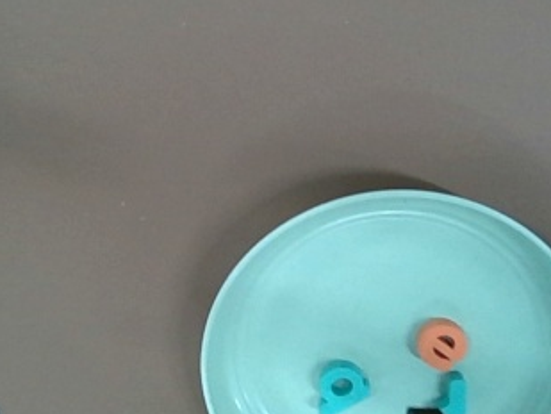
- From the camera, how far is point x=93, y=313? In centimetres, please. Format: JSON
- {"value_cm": 38.5}
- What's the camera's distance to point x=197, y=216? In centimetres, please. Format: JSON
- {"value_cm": 36.3}
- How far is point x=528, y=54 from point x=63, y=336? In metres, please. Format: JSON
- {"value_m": 0.288}
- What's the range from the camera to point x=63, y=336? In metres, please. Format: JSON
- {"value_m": 0.392}
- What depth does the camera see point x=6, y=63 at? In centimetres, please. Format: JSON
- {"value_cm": 34.4}
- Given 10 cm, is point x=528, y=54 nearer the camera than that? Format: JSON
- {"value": false}
